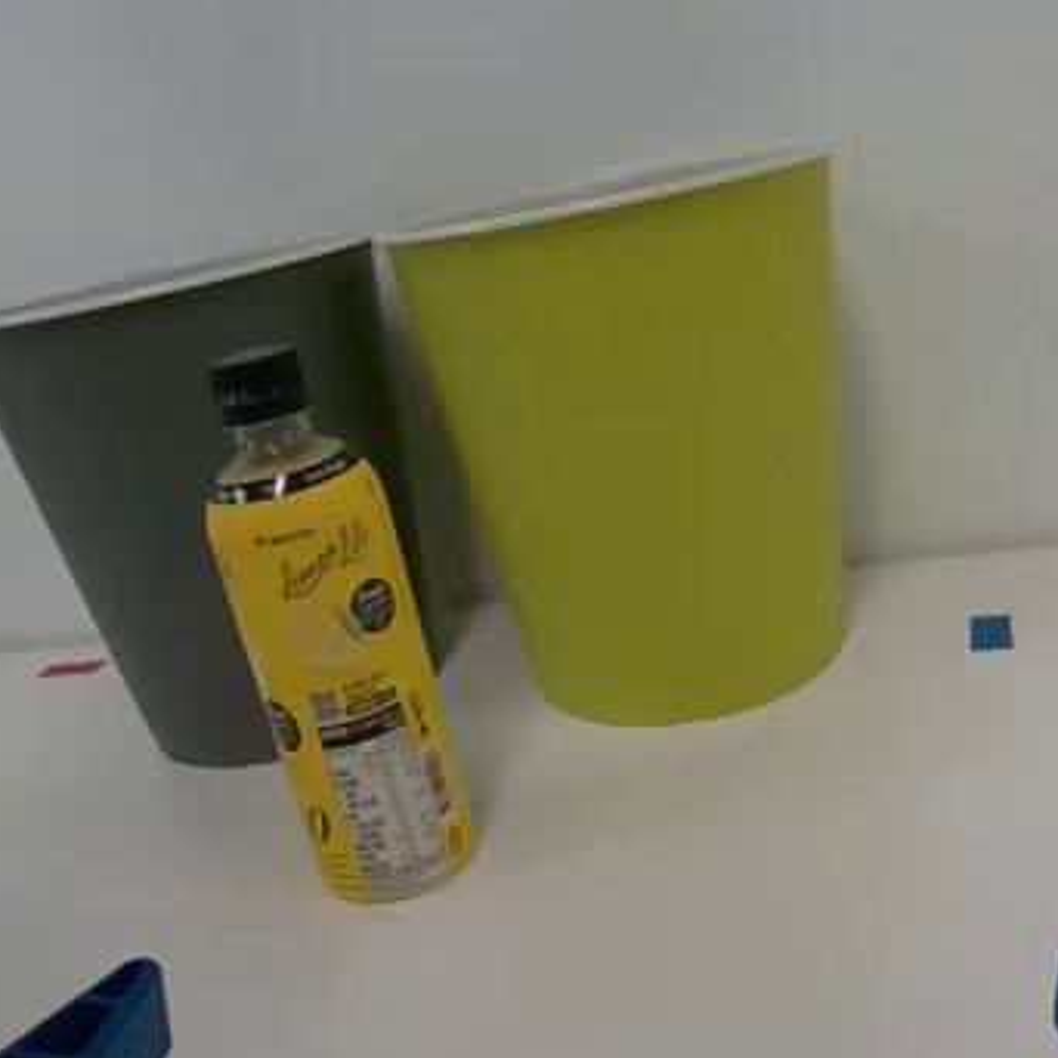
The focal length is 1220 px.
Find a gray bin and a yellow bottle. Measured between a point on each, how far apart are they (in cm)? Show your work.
Gray bin: at (116, 425), depth ≈ 51.0 cm
Yellow bottle: at (310, 561), depth ≈ 41.0 cm
Gap across the image ≈ 12.5 cm
Depth gap = 51.0 − 41.0 = 10.0 cm
Straight-line distance = √(gap across the image² + depth gap²) = √(12.5² + 10.0²) = 16.0 cm
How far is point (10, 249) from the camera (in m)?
0.709
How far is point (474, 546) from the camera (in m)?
0.731
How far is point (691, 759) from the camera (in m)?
0.527
